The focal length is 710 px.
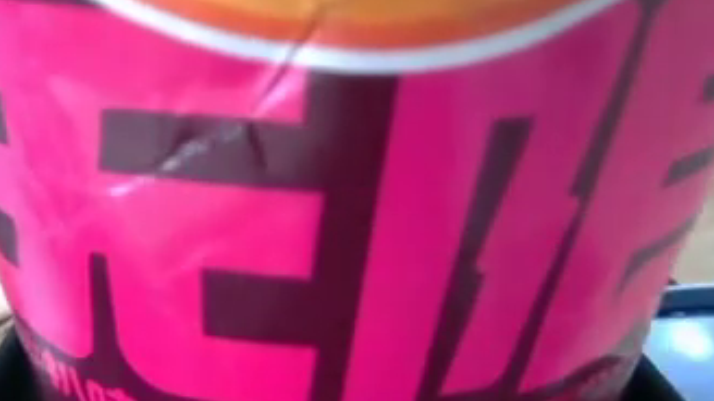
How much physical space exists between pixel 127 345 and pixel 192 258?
0.46 inches

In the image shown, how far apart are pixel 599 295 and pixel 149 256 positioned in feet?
0.120

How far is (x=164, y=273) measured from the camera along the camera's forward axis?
0.053 meters

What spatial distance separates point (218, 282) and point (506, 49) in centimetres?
2.5

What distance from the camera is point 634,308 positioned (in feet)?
0.215

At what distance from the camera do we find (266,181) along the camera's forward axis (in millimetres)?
49

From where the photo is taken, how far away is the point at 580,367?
0.212 ft

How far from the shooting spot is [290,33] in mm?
45

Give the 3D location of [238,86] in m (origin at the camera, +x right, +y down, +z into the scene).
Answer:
(-0.008, -0.007, 0.046)

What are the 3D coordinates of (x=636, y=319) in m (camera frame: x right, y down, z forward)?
(0.024, 0.011, 0.067)

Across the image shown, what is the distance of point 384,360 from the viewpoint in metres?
0.056

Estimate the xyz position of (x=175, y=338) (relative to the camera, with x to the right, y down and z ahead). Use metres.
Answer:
(-0.015, 0.011, 0.055)

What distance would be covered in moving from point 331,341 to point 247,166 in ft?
0.051

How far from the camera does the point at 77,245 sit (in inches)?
2.11

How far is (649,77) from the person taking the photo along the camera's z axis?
53mm

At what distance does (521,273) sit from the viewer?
0.183ft

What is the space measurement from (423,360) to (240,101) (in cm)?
2.5
